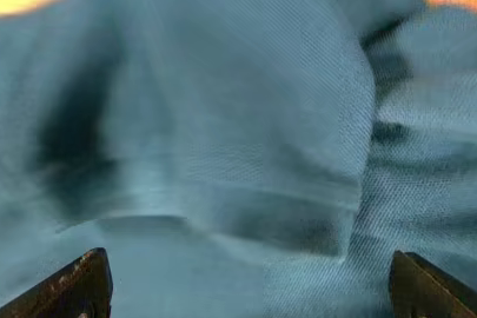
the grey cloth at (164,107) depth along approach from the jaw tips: 0.09 meters
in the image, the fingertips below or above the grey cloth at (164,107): Below
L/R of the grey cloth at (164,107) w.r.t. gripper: Left
